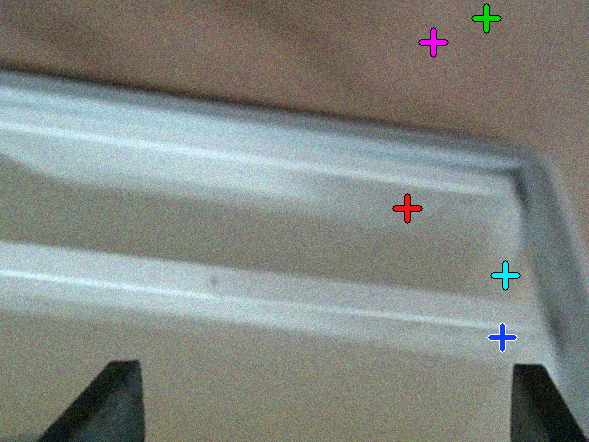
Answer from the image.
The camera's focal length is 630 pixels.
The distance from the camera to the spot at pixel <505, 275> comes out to 10.7 inches.
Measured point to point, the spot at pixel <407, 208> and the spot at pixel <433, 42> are 3.0 inches apart.
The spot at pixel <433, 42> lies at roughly 9.4 inches from the camera.
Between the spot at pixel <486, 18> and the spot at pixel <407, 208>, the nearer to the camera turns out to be the spot at pixel <486, 18>.
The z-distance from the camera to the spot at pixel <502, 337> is 8.9 inches.
